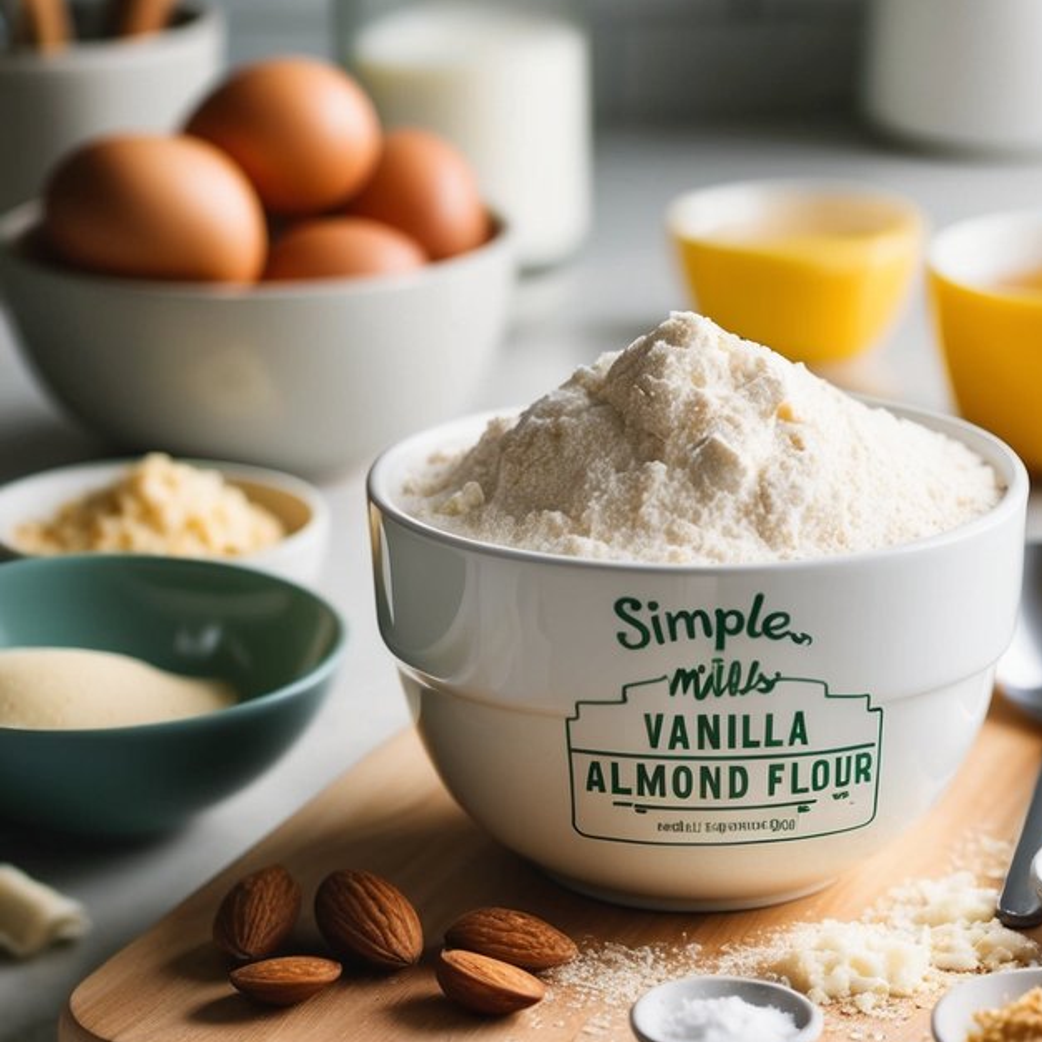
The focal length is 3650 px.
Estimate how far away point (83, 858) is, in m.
0.861
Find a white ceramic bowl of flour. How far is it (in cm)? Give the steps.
Position in the image: (697, 690)
Edges: (406, 683), (989, 695)
Apparent size = √((989 - 406)² + (695 - 683)²) = 583 px
True size ≈ 12.6 cm
Distance = focal length × true size / apparent size = 3650 × 12.6 / 583 = 78.9 cm
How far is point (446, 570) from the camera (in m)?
0.792
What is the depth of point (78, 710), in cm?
84.6
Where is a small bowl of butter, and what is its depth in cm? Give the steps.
Position in the image: (798, 263)
Edges: (672, 241), (914, 280)
Apparent size = √((914 - 672)² + (280 - 241)²) = 245 px
True size ≈ 7.6 cm
Distance = focal length × true size / apparent size = 3650 × 7.6 / 245 = 113.2 cm
